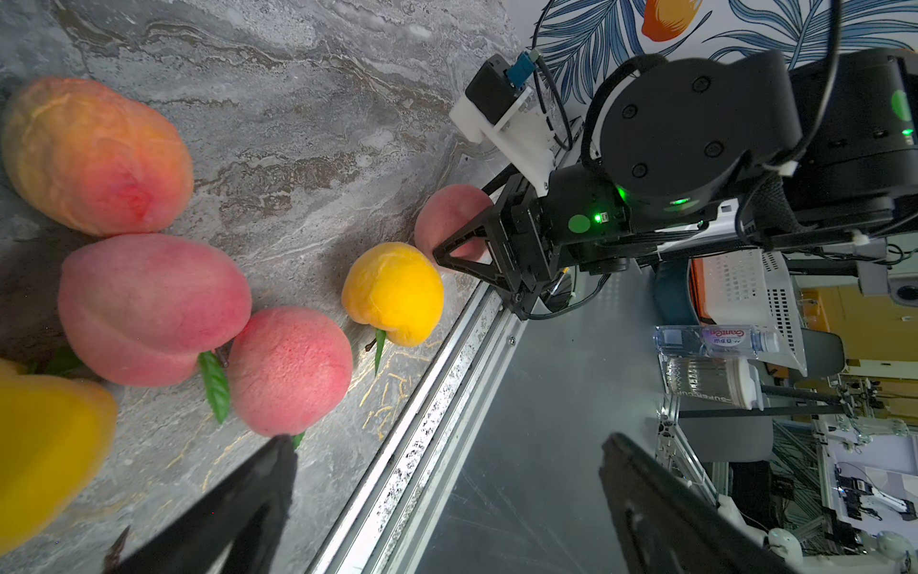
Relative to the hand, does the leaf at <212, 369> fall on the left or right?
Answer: left
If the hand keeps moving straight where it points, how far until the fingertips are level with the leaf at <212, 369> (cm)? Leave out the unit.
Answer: 7
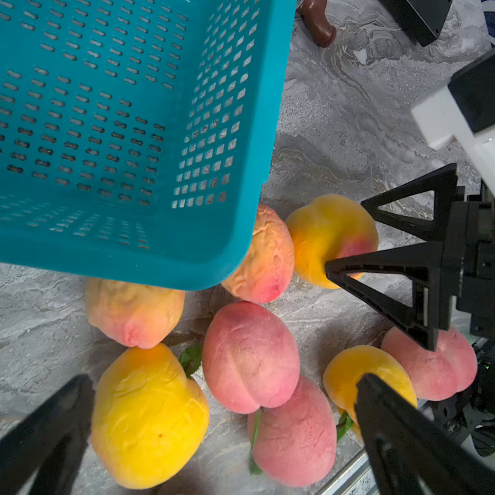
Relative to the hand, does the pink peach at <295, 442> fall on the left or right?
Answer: right
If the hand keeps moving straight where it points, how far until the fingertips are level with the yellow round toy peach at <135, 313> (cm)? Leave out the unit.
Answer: 7
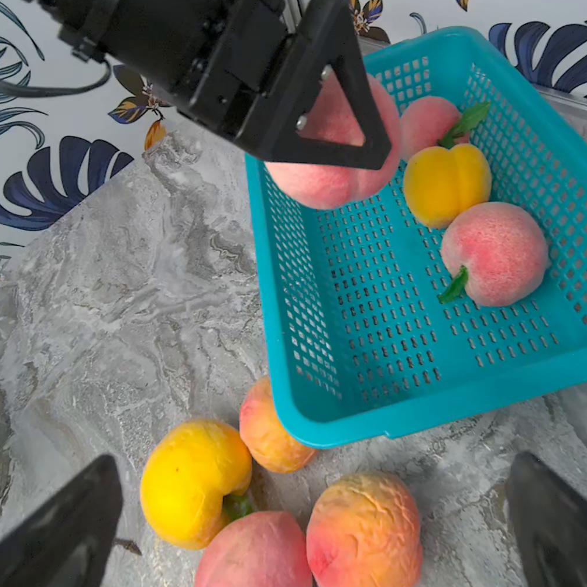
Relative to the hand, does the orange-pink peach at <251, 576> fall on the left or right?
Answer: left
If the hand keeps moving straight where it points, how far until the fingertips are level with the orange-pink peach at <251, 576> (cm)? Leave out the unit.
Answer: 6
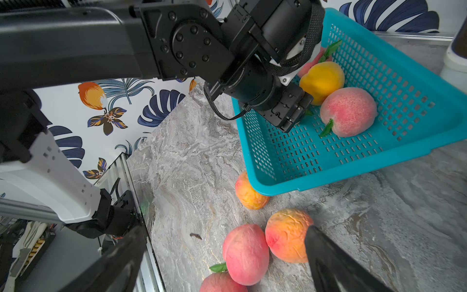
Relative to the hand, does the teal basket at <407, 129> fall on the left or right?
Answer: right
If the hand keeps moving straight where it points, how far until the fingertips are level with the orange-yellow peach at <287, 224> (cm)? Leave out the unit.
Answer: 10
